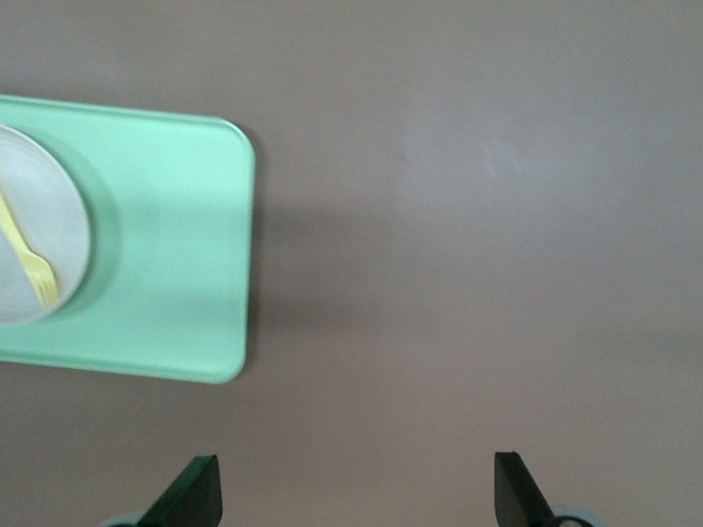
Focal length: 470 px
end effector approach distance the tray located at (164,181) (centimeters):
31
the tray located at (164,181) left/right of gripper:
left
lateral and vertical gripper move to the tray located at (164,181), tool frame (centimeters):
21 left; 13 up
